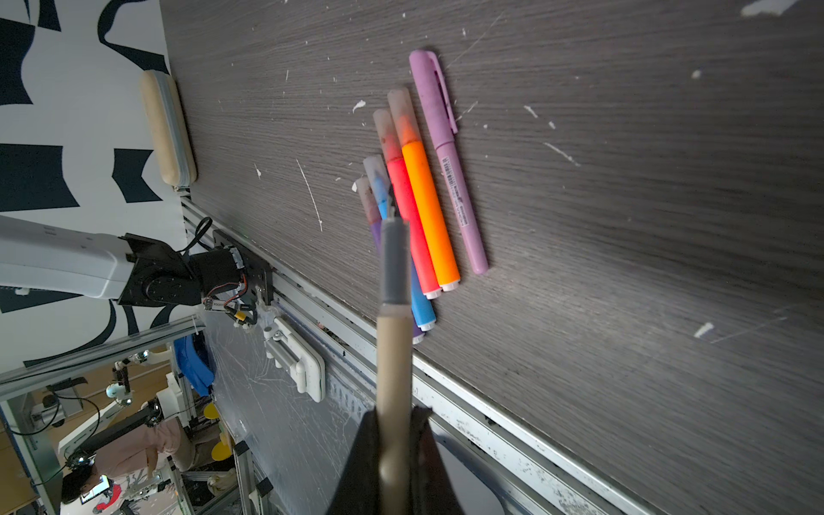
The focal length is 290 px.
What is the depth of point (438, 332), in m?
0.23
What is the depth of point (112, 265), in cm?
32.9
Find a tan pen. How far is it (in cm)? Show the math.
Location: (393, 404)
Edges: (377, 365), (411, 365)
Apparent size = 411 - 377 = 34 px
True size ≈ 1.0 cm
Depth = focal length * true size / apparent size = 290 * 1.0 / 34 = 8.5 cm
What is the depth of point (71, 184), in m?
0.52
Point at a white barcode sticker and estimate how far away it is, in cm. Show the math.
Location: (444, 162)
Edges: (444, 157), (465, 225)
Apparent size = sqrt((465 - 444)^2 + (225 - 157)^2) = 71 px
True size ≈ 4.2 cm
Depth = focal length * true size / apparent size = 290 * 4.2 / 71 = 17.2 cm
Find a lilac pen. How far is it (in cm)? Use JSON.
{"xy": [427, 74], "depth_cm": 17.7}
